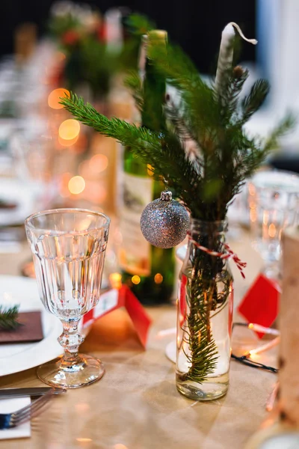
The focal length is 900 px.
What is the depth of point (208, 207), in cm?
76.1
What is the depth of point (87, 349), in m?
0.907
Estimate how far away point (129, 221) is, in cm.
106.5
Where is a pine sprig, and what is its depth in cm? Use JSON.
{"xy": [195, 173], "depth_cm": 75.9}
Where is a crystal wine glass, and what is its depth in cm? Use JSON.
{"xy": [69, 283], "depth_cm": 80.5}
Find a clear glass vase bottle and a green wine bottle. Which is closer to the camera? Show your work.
Clear glass vase bottle: pixel (205, 314), depth ≈ 78.5 cm
Green wine bottle: pixel (142, 191), depth ≈ 103.7 cm
Depths: 78.5 < 103.7
Closer: clear glass vase bottle
